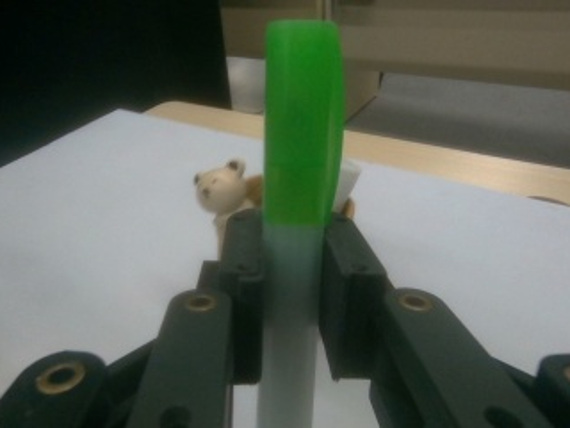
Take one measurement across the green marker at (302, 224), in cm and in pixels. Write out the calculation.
Real size: about 1.2 cm
Edge pixels: (264, 224), (325, 225)
Size in the image = sqrt((325 - 264)^2 + (225 - 224)^2) = 61 px
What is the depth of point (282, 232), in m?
0.077
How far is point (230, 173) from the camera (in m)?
0.202
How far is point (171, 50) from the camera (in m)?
1.265
